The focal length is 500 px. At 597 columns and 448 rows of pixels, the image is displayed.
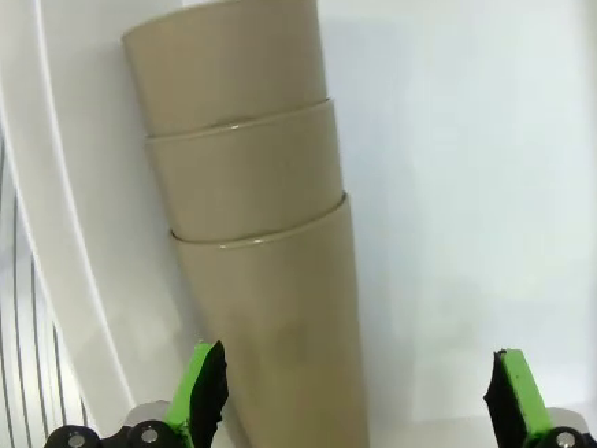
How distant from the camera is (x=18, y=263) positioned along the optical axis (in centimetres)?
54.2

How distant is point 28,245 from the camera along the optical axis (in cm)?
54.4

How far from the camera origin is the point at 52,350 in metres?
0.52

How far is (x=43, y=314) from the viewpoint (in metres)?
0.53

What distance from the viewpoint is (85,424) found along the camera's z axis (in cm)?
49.7

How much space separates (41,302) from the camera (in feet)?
1.74

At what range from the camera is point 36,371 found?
1.694 ft
